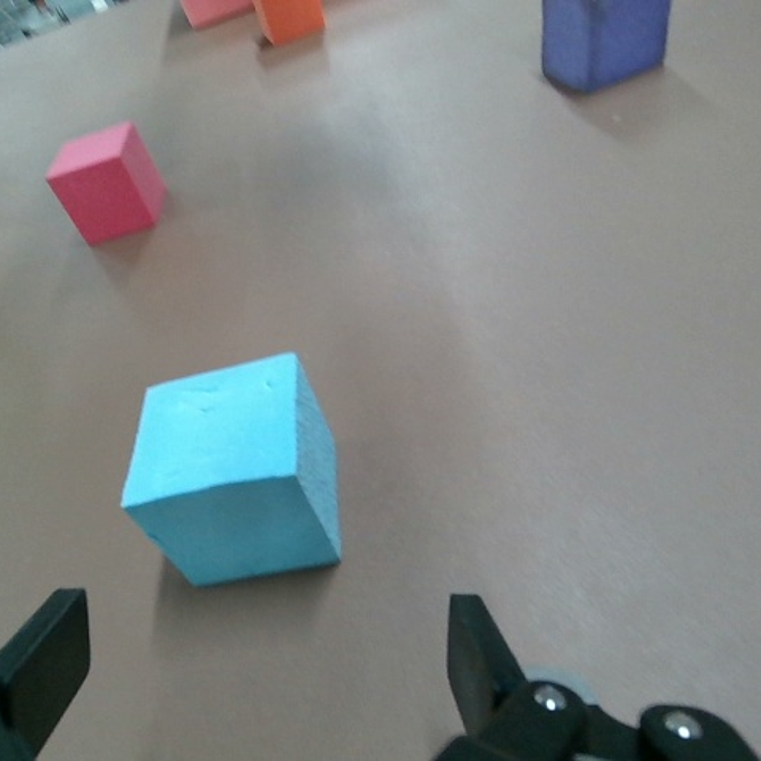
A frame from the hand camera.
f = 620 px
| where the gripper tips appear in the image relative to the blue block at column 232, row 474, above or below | below |
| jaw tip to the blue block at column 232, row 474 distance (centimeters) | 5.3 |
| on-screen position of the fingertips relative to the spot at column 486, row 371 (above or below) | below |
